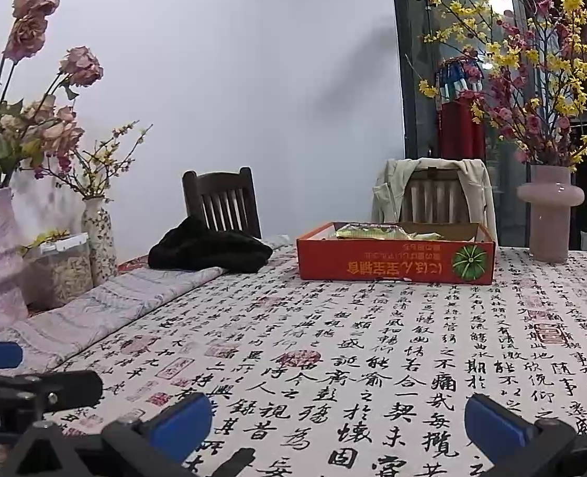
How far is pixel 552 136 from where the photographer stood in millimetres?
640

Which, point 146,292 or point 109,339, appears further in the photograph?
point 146,292

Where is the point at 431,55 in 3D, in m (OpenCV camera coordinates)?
(0.757, -1.104, 1.999)

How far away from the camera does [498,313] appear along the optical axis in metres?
0.44

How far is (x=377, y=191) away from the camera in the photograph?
1.64 m

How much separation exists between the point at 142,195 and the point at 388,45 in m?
1.73

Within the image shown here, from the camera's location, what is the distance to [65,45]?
75.8 centimetres

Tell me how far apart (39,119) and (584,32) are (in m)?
3.27

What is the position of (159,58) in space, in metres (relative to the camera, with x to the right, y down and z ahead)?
(-0.433, -0.584, 1.101)

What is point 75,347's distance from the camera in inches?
16.82

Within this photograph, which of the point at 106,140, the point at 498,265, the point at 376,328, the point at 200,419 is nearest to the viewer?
the point at 200,419

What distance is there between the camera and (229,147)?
1.50 metres

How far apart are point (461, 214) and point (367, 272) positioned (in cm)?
107.0

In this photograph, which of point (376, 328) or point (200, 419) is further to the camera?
point (376, 328)

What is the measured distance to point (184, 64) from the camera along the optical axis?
1.22 m

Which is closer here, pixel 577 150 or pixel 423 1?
pixel 577 150

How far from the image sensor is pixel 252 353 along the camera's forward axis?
15.59 inches

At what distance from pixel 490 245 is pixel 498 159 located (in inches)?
84.16

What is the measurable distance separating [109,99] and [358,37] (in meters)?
1.64

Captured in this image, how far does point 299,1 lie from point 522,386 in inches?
93.77

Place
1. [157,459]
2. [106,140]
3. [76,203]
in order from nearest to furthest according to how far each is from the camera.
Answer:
[157,459], [76,203], [106,140]

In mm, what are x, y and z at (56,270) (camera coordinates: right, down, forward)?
(-441, 40, 625)

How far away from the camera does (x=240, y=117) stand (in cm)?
156.2
